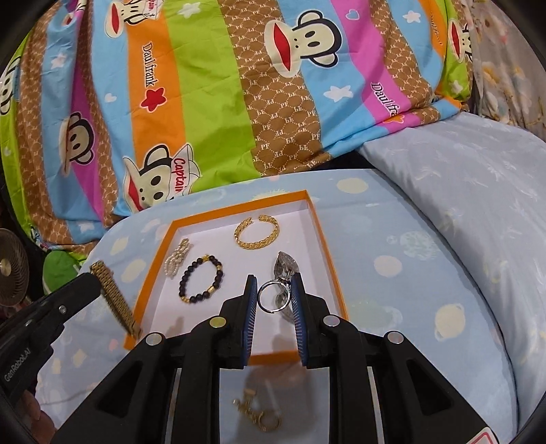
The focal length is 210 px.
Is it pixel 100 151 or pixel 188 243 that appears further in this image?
pixel 100 151

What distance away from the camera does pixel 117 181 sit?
17.61 inches

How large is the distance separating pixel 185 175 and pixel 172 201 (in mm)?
70

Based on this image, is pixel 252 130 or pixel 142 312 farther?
pixel 252 130

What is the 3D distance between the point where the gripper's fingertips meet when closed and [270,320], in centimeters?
7.2

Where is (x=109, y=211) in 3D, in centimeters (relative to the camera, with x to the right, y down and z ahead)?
(-44.5, -4.8, 44.2)

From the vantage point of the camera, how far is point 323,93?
0.381 meters

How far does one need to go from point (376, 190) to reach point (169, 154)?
0.427 meters

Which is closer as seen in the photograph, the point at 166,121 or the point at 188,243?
the point at 188,243

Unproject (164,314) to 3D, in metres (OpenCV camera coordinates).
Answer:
(-0.126, 0.097, 0.207)

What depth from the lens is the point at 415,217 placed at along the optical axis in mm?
236

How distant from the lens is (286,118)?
400 millimetres

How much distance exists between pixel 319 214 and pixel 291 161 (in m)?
0.173

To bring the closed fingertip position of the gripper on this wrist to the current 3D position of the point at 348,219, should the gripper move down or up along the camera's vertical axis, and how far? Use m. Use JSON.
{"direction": "up", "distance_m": 0.051}

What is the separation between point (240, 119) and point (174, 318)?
39.1 centimetres

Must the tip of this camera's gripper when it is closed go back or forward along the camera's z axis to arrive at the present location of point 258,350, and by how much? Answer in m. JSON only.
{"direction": "forward", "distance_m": 0.034}

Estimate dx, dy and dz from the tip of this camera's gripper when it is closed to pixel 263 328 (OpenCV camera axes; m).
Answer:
(-0.011, 0.053, 0.050)

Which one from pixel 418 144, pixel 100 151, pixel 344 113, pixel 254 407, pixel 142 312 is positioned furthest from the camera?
pixel 100 151

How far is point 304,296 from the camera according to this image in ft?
0.322

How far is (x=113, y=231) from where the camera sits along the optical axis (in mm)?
407

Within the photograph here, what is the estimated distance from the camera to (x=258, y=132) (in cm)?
41.5

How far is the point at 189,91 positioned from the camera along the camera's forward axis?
389 millimetres

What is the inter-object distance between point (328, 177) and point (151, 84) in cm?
48.1

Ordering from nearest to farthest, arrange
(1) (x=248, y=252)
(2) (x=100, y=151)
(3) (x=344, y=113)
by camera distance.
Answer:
(1) (x=248, y=252) → (3) (x=344, y=113) → (2) (x=100, y=151)

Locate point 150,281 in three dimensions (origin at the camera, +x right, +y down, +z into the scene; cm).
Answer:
(-15.0, 6.3, 22.0)

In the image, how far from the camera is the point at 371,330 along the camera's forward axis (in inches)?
5.92

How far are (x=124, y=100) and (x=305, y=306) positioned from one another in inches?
23.26
